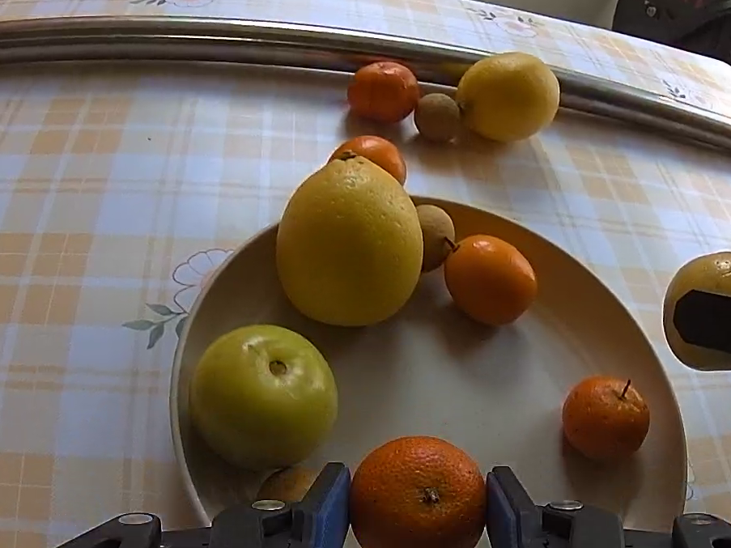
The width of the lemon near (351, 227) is 53mm.
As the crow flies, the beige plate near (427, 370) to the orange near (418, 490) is 116mm.
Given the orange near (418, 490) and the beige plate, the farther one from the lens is the beige plate.
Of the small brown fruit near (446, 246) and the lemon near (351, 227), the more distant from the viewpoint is the small brown fruit.
